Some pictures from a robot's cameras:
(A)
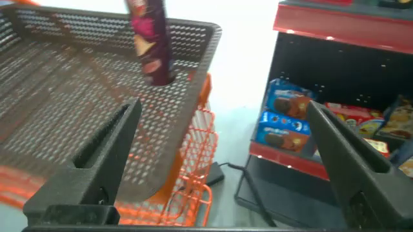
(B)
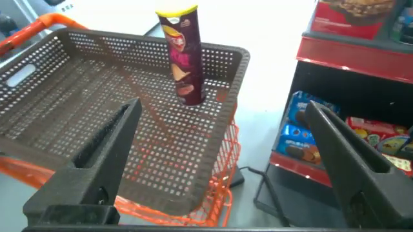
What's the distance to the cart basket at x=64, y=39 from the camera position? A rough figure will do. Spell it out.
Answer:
fifty-nine centimetres
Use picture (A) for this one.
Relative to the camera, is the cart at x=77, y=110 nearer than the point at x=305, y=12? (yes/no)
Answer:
no
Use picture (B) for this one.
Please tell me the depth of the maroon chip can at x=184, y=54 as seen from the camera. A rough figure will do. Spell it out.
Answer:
thirty-six centimetres
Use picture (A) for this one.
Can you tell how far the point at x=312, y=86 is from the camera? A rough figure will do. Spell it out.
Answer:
sixty-seven centimetres
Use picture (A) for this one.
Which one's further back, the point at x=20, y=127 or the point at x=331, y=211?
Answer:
the point at x=331, y=211
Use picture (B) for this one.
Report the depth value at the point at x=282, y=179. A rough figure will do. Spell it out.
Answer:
one hundred three centimetres
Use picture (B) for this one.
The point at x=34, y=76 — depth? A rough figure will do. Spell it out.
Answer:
fifty-three centimetres
